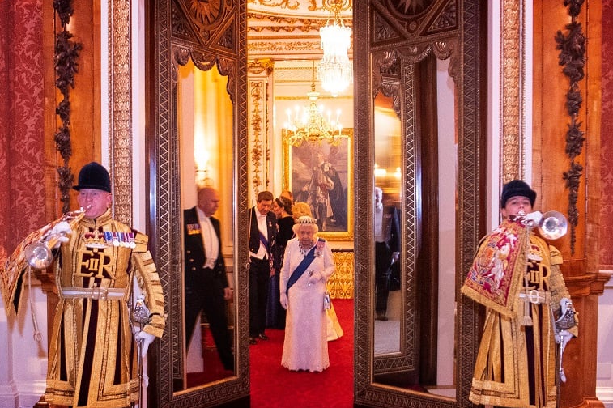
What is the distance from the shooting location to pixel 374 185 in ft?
16.8

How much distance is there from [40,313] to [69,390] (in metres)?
1.46

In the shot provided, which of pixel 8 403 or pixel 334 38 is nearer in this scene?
pixel 8 403

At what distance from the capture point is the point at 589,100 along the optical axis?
174 inches

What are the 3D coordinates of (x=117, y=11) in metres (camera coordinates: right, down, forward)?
(-1.25, -1.26, 4.41)

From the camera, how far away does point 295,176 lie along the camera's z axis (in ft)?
40.6

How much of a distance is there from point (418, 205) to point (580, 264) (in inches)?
48.8

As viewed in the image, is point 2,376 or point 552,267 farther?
point 2,376

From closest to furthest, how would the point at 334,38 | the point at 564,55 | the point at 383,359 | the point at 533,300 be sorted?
the point at 533,300, the point at 564,55, the point at 383,359, the point at 334,38

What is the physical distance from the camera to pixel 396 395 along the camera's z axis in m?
4.97

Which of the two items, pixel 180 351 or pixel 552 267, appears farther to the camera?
pixel 180 351

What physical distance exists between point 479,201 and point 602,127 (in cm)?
113

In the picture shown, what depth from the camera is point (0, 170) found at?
5.08m

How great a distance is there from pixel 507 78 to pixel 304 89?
27.9ft

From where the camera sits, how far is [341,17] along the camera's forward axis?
35.3 feet

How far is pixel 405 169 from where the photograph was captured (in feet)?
16.7

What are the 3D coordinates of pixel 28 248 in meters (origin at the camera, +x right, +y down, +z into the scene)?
(-1.49, 0.24, 3.55)

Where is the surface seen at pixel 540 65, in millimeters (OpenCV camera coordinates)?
(1514, -896, 4336)

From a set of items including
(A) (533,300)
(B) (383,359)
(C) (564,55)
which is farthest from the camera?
(B) (383,359)

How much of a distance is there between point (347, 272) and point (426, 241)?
7.15m

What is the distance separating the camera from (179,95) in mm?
4992

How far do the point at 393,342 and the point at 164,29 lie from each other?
287 centimetres

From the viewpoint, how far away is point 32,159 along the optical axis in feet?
16.5
